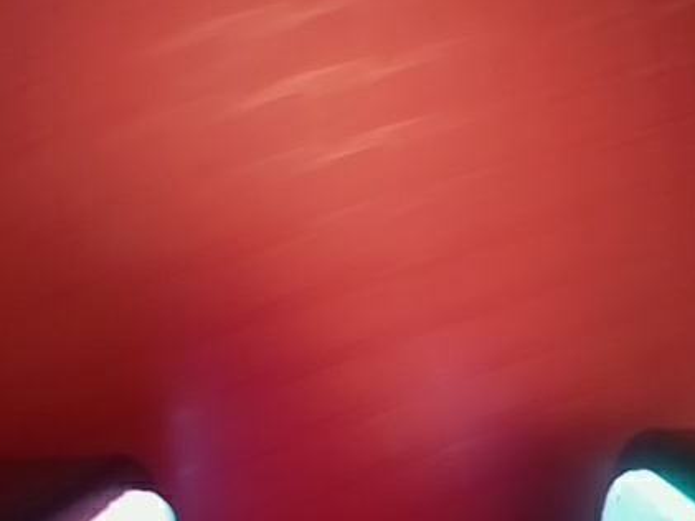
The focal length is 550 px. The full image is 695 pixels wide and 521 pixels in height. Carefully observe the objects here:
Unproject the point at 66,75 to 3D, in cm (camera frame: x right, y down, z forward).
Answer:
(-4.2, -2.8, 8.2)

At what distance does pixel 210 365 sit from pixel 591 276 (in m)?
0.065

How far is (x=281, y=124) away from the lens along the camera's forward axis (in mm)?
85

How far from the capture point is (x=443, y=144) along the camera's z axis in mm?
86

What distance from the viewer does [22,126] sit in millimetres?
83

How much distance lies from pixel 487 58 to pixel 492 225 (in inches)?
1.02

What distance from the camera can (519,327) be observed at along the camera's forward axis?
0.089 meters

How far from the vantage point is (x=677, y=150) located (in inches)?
3.43

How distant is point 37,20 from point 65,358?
0.170 feet

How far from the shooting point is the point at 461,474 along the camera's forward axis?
0.300ft

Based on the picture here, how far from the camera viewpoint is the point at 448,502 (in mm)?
92

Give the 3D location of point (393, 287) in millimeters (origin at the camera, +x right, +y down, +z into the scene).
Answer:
(7, 4, 88)

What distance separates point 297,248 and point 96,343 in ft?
0.117

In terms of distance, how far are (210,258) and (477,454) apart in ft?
0.182

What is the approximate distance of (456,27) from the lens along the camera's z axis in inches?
3.31

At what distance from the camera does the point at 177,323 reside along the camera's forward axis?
8.7 cm

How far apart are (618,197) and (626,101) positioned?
1.5 centimetres

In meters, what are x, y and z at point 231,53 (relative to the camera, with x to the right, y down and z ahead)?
(-0.017, -0.031, 0.083)
